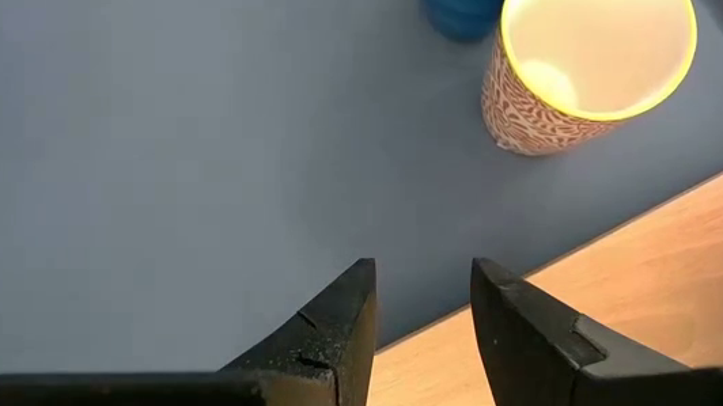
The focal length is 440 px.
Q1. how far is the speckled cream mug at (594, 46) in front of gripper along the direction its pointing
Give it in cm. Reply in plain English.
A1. The speckled cream mug at (594, 46) lies ahead of the gripper tips, along the gripper axis, by 16.9 centimetres.

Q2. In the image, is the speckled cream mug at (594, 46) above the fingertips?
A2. Yes.

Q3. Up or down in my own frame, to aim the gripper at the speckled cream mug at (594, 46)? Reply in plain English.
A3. For pointing at the speckled cream mug at (594, 46), the required vertical shift in the gripper's own frame is up.

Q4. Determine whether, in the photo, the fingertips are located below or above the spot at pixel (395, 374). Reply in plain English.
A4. The fingertips appear above the spot at pixel (395, 374) in the photo.

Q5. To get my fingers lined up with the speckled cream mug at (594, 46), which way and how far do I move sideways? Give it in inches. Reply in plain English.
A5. The left/right gap between the gripper fingers and the speckled cream mug at (594, 46) measures 4.0 inches to the right.

